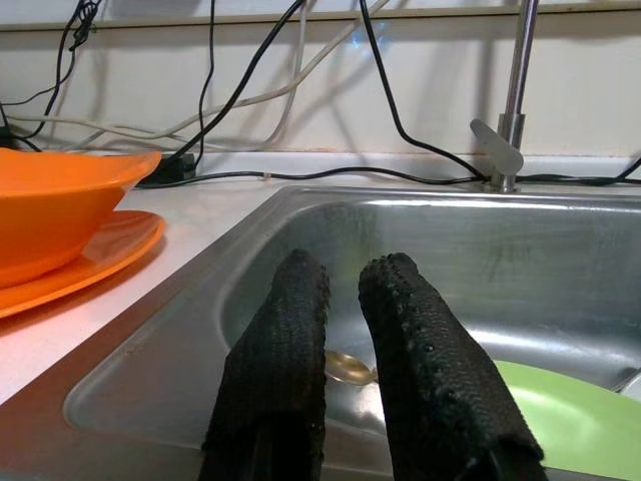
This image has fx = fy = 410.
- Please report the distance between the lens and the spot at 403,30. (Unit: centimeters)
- 49.8 centimeters.
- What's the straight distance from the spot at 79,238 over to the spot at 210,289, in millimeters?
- 78 millimeters.
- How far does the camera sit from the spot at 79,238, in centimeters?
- 22.2 centimeters.
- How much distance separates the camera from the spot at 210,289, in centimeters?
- 23.0 centimeters.
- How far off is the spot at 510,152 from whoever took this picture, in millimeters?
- 434 millimeters.
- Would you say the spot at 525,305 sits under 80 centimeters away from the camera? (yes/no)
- Yes.
